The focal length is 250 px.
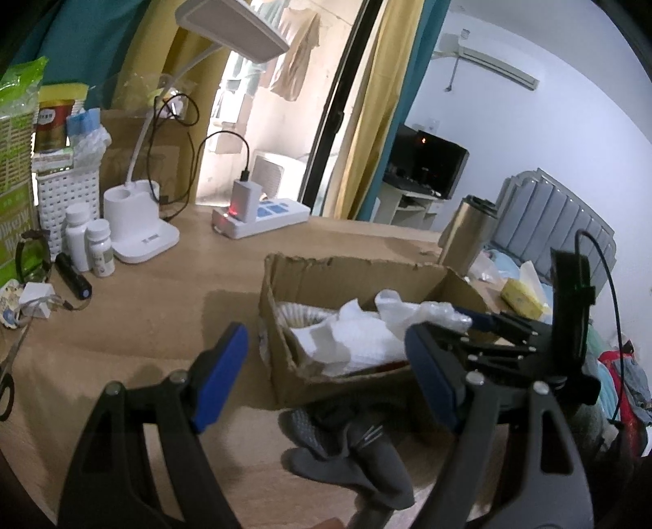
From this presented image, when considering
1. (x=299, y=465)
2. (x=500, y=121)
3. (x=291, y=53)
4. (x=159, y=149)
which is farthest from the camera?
(x=500, y=121)

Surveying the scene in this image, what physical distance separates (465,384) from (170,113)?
0.443m

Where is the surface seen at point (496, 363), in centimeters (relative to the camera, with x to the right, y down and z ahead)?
(11.9, 7.0, 13.2)

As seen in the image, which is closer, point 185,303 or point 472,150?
point 185,303

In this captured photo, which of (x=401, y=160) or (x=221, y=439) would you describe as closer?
(x=221, y=439)

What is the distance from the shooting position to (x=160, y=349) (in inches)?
6.83

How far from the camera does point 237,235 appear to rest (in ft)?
1.187

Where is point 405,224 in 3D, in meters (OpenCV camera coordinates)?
(0.557, -0.264, 1.654)

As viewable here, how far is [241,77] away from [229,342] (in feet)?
5.418

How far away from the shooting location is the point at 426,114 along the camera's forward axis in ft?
5.941

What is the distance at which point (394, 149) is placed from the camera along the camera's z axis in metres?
1.558

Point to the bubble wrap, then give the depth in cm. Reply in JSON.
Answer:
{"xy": [444, 315], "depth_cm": 20.4}

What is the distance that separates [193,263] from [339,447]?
0.264 meters

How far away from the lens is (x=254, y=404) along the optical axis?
6.57 inches

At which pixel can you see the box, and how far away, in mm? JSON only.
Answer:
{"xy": [285, 366], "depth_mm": 143}

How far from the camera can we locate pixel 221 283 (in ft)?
0.903

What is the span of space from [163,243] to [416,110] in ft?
7.591

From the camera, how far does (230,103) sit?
189.4cm

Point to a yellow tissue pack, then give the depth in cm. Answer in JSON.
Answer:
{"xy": [521, 297], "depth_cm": 40.0}

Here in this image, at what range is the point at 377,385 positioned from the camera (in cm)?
16.7
